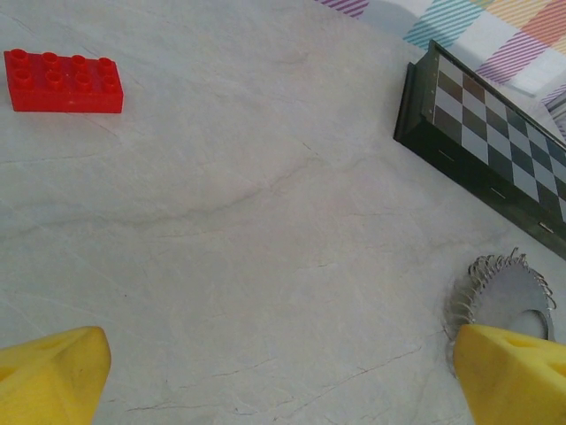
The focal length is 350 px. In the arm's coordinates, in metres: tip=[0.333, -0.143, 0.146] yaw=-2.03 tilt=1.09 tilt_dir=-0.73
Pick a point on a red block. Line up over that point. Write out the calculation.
Red block: pixel (48, 81)
Where the gripper would land: (174, 389)
Offset right in the picture ≈ -0.109 m
Offset up in the picture ≈ 0.164 m
Picture right, in the arm's axes = (cos(yaw), sin(yaw)) = (cos(-2.03), sin(-2.03)) = (-0.443, -0.896)
Picture up, in the arm's axes = (-sin(yaw), cos(yaw)) = (0.896, -0.443)
Move = offset right · picture right + offset up · picture up = -0.109 · (-0.443, -0.896) + 0.164 · (0.896, -0.443) = (0.195, 0.025) m
Target = tip + move = (0.333, -0.143) + (0.195, 0.025) = (0.528, -0.118) m
Length of the move = √(0.195² + 0.025²) = 0.197 m
Already lined up (within 0.02 m)? 0.197 ≥ 0.02, so no
